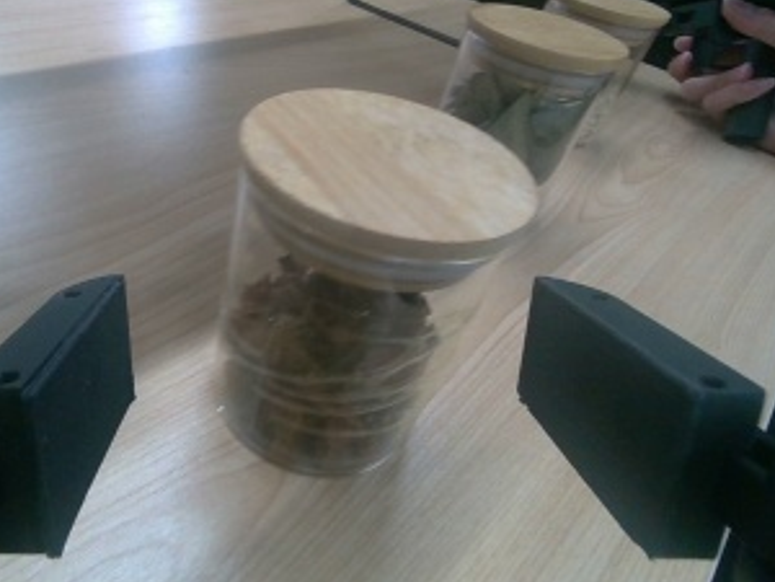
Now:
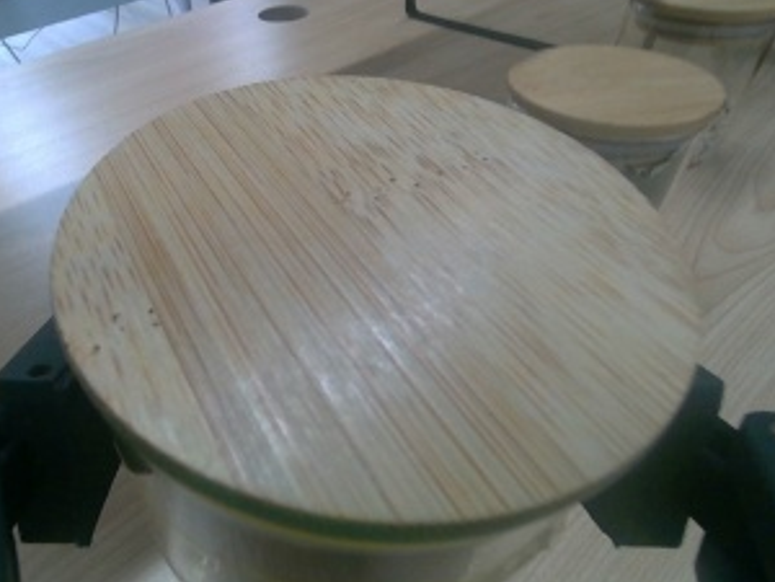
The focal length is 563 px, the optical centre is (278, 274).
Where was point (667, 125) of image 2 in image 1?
[591, 59]
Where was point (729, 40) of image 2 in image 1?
[618, 39]
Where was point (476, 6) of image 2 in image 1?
[406, 6]
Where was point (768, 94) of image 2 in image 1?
[630, 110]
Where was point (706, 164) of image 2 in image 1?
[588, 147]
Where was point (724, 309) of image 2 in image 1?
[602, 241]
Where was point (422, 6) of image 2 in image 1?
out of view
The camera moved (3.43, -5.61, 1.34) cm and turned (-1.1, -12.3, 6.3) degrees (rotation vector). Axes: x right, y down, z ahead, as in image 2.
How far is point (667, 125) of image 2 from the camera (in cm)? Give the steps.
Same point in image 1: (591, 59)
Lens distortion: small
Corrected for the turn = (591, 59) rotated by (1.1, 12.3, -6.3) degrees = (745, -35)
Disparity in y = -35 − 125 = -160 px
Pixels from centre = -35 − 274 = -309 px
Depth = (focal length × move down − pixels from centre × move ahead) / disparity = (563 × (-5.61) − (-309) × 1.34) / (-160) = (-3158.43 − (-414.06)) / (-160) = -2744.37 / (-160) = 17.2 cm
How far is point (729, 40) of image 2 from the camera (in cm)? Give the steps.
Same point in image 1: (618, 39)
Lens distortion: small
Corrected for the turn = (618, 39) rotated by (1.1, 12.3, -6.3) degrees = (779, -66)
Disparity in y = -66 − 40 = -106 px
Pixels from centre = -66 − 274 = -340 px
Depth = (focal length × move down − pixels from centre × move ahead) / disparity = (563 × (-5.61) − (-340) × 1.34) / (-106) = (-3158.43 − (-455.6)) / (-106) = -2702.83 / (-106) = 25.5 cm
